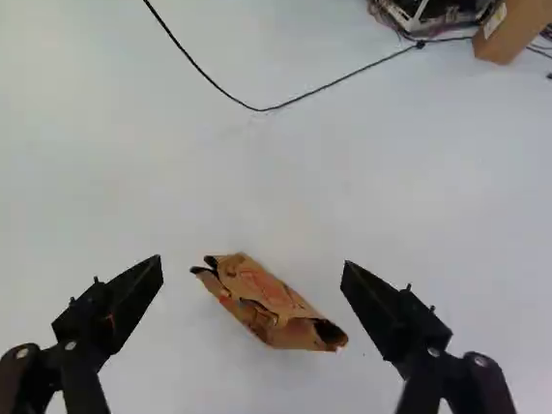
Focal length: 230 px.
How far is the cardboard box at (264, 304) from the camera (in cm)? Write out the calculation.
True size: about 33.1 cm
Opposite edges: (207, 257), (320, 350)
Size in pixels = sqrt((320 - 207)^2 + (350 - 257)^2) = 146 px
Distance from the camera = focal length * true size / size in pixels = 230 * 33.1 / 146 = 52.1 cm
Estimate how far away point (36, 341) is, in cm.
77.4
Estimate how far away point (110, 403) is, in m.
0.711
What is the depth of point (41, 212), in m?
0.960
